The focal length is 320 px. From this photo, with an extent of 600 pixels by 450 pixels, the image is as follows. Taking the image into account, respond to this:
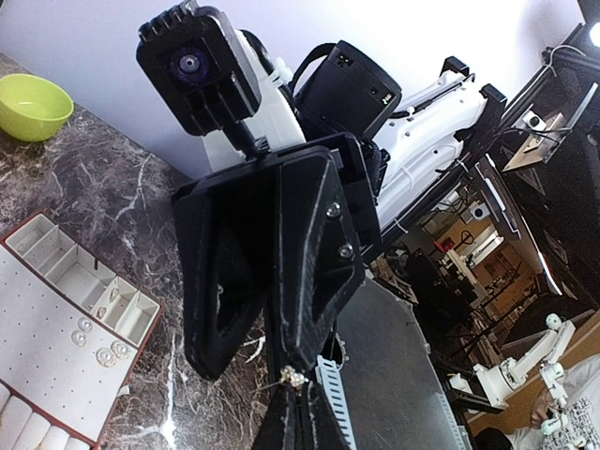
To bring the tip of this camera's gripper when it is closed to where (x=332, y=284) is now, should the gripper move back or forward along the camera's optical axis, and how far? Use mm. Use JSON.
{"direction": "forward", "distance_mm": 42}

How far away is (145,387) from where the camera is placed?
8.97 inches

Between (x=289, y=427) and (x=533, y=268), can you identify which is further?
(x=533, y=268)

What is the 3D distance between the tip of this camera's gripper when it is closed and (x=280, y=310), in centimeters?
3.0

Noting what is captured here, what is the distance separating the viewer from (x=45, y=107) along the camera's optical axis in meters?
0.327

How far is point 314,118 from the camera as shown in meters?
0.205

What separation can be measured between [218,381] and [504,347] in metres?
2.679

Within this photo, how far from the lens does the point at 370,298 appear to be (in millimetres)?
707

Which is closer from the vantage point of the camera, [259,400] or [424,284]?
[259,400]

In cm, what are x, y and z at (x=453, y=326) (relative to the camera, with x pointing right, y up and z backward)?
(183.5, -114.0, -322.4)

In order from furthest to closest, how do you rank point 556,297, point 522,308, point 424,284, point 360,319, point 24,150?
point 424,284 → point 522,308 → point 556,297 → point 360,319 → point 24,150

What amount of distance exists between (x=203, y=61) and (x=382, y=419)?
48.7cm

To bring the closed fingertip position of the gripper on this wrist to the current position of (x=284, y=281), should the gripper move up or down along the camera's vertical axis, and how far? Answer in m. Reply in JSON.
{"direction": "up", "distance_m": 0.037}

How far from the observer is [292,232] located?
0.110 m

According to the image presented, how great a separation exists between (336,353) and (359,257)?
0.361m

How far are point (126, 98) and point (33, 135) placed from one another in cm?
26.0

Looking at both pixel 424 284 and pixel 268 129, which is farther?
pixel 424 284

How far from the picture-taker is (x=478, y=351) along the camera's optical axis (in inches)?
114.53

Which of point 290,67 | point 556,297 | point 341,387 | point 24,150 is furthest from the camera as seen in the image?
point 556,297

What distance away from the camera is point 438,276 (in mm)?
3168

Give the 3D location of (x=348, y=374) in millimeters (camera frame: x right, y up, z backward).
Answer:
(83, -218, -435)

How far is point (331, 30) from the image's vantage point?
48.3cm

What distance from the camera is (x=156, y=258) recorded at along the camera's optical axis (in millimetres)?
349

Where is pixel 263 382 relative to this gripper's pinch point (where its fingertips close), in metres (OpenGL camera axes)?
(-0.033, -0.118, -0.232)

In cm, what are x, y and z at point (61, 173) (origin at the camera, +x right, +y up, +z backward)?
(-27.8, 6.3, -31.6)

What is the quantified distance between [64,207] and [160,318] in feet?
0.532

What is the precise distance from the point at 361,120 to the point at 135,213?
302mm
